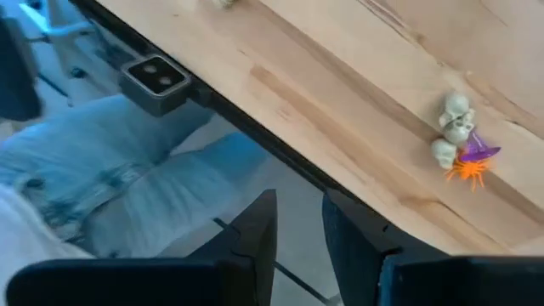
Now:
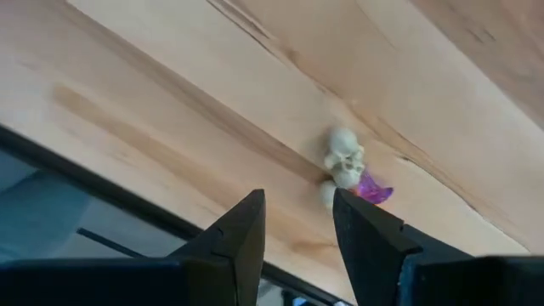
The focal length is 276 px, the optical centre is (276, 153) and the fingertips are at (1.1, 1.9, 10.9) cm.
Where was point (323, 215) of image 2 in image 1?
[432, 171]
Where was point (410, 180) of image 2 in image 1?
[520, 143]
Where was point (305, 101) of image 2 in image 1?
[427, 73]
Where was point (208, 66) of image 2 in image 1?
[356, 48]
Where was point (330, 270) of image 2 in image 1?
[430, 225]
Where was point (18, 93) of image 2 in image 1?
[231, 70]
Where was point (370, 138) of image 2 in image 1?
[481, 103]
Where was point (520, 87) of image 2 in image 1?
out of view
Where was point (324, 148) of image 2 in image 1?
[439, 109]
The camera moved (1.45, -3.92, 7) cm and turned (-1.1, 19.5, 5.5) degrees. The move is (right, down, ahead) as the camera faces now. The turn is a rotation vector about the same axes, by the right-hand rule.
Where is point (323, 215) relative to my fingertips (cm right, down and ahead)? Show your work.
Same point in image 1: (432, 171)
Lens distortion: small
Without the rotation = (432, 171) rotated by (1.1, -19.5, -5.5) degrees = (325, 155)
Disparity in y = 155 − 215 = -60 px
Pixels from centre = 155 − 153 = 2 px
Depth = (focal length × move down − pixels from centre × move ahead) / disparity = (276 × (-3.92) − 2 × 7) / (-60) = (-1081.92 − 14) / (-60) = -1095.92 / (-60) = 18.3 cm
Right of the camera = (x − centre x) × depth / focal length = (323 − 276) × 18.3 / 276 = 3.1 cm
Down from the camera = (y − centre y) × depth / focal length = (215 − 153) × 18.3 / 276 = 4.1 cm
Offset = (right, down, depth) − fingertips = (3.1, 4.1, 18.3) − (1.1, 1.9, 10.9) = (2.0, 2.2, 7.4) cm
Between the fingers? no
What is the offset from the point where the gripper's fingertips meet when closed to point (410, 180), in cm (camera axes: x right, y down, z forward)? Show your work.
Same point in image 1: (520, 143)
Lens distortion: small
Without the rotation = (520, 143) rotated by (1.1, -19.5, -5.5) degrees = (386, 125)
Disparity in y = 125 − 180 = -55 px
Pixels from centre = 125 − 153 = -28 px
Depth = (focal length × move down − pixels from centre × move ahead) / disparity = (276 × (-3.92) − (-28) × 7) / (-55) = (-1081.92 − (-196)) / (-55) = -885.92 / (-55) = 16.1 cm
Right of the camera = (x − centre x) × depth / focal length = (410 − 276) × 16.1 / 276 = 7.8 cm
Down from the camera = (y − centre y) × depth / focal length = (180 − 153) × 16.1 / 276 = 1.6 cm
Offset = (right, down, depth) − fingertips = (7.8, 1.6, 16.1) − (1.1, 1.9, 10.9) = (6.7, -0.3, 5.2) cm
Between the fingers? no
